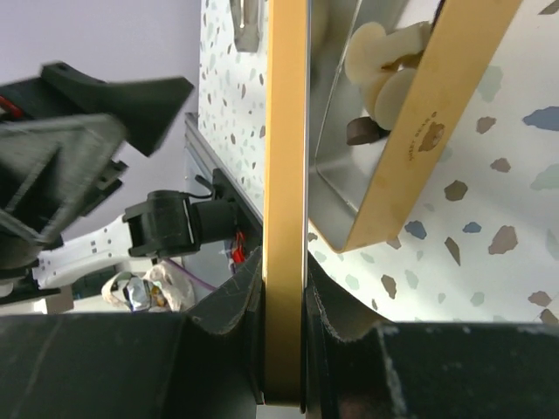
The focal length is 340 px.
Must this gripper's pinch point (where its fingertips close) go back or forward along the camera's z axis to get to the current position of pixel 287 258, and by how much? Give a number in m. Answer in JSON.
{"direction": "back", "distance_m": 0.051}

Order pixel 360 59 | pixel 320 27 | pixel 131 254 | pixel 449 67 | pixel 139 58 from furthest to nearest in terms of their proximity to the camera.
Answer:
pixel 139 58 > pixel 131 254 > pixel 320 27 > pixel 360 59 > pixel 449 67

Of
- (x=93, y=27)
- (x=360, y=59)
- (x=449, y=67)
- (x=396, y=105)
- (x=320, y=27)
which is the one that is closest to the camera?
(x=449, y=67)

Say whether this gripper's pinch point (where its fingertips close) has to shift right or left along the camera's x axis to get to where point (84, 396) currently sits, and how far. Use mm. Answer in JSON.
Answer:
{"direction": "left", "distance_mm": 16}

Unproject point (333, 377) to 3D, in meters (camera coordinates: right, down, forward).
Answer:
(0.008, 0.027, 0.056)

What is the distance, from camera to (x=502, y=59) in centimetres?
17.6

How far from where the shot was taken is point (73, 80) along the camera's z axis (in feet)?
0.86

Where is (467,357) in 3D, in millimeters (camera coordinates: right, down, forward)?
(17, 13, 31)

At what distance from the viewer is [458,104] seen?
0.629 feet

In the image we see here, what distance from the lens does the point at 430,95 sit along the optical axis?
17.5cm

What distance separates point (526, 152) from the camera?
0.17 metres

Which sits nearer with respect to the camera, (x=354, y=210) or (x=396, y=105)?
(x=396, y=105)

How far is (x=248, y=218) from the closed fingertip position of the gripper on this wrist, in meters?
0.33

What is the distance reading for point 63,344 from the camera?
3.2cm

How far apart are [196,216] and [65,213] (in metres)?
0.28

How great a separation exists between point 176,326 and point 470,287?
0.721ft

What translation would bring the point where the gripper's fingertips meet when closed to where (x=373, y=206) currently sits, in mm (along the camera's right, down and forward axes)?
(57, -23, 70)

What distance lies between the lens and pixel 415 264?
24.8 cm

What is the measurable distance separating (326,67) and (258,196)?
0.22m

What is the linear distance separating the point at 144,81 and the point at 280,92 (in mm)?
197

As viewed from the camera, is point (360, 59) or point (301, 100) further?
point (360, 59)

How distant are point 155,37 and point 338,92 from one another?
0.45m

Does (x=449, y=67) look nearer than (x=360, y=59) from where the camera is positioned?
Yes

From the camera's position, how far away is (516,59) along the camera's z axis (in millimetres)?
170

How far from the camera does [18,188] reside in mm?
190

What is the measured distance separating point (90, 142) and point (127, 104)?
0.333 ft

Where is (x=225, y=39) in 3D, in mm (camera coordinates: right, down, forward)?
(-86, -247, 481)
